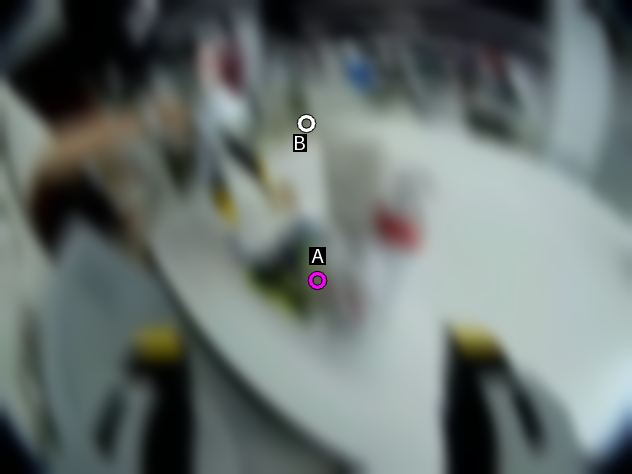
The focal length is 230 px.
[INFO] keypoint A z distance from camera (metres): 0.294
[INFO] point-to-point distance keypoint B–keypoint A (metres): 3.467
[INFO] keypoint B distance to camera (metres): 3.263
